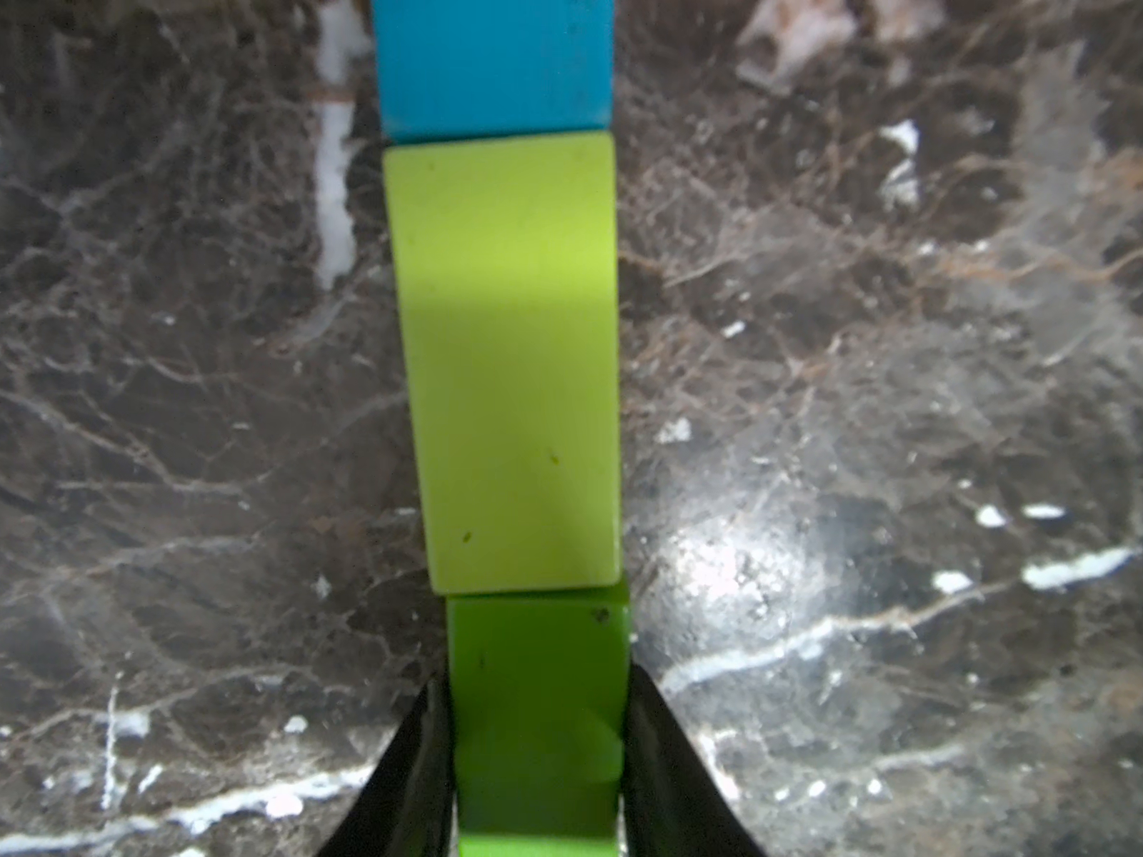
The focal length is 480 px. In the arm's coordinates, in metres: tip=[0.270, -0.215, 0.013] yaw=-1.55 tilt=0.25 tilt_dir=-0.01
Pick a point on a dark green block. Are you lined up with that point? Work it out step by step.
Dark green block: at (537, 712)
Going straight down, the gripper lands at: (529, 688)
Offset right in the image ≈ 0.001 m
Offset up in the image ≈ 0.008 m (as if seen from straight overhead; perspective puts the point's pixel below the landing spot)
Image right, in the arm's axes = (cos(yaw), sin(yaw)) = (cos(-1.55), sin(-1.55)) = (0.021, -1.000)
Image up, in the arm's axes = (-sin(yaw), cos(yaw)) = (1.000, 0.021)
Move = offset right × image right + offset up × image up = 0.001 × (0.021, -1.000) + 0.008 × (1.000, 0.021) = (0.008, -0.001) m
Goal = tip + move = (0.270, -0.215) + (0.008, -0.001) = (0.278, -0.216) m
Distance to move = √(0.008² + (-0.001)²) = 0.008 m
Lined up (within 0.02 m)? 0.008 < 0.02, so yes
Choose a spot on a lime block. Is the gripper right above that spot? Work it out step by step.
Lime block: at (508, 356)
Going straight down, the gripper lands at: (529, 688)
Offset right in the image ≈ -0.003 m
Offset up in the image ≈ 0.063 m
Image right, in the arm's axes = (cos(yaw), sin(yaw)) = (cos(-1.55), sin(-1.55)) = (0.021, -1.000)
Image up, in the arm's axes = (-sin(yaw), cos(yaw)) = (1.000, 0.021)
Move = offset right × image right + offset up × image up = -0.003 × (0.021, -1.000) + 0.063 × (1.000, 0.021) = (0.063, 0.004) m
Goal = tip + move = (0.270, -0.215) + (0.063, 0.004) = (0.333, -0.211) m
Distance to move = √(0.063² + 0.004²) = 0.063 m
Lined up (within 0.02 m)? 0.063 ≥ 0.02, so no
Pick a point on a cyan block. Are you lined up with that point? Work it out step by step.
Cyan block: at (492, 66)
Going straight down, the gripper lands at: (529, 688)
Offset right in the image ≈ -0.004 m
Offset up in the image ≈ 0.096 m
Image right, in the arm's axes = (cos(yaw), sin(yaw)) = (cos(-1.55), sin(-1.55)) = (0.021, -1.000)
Image up, in the arm's axes = (-sin(yaw), cos(yaw)) = (1.000, 0.021)
Move = offset right × image right + offset up × image up = -0.004 × (0.021, -1.000) + 0.096 × (1.000, 0.021) = (0.096, 0.006) m
Goal = tip + move = (0.270, -0.215) + (0.096, 0.006) = (0.366, -0.209) m
Distance to move = √(0.096² + 0.006²) = 0.096 m
Lined up (within 0.02 m)? 0.096 ≥ 0.02, so no
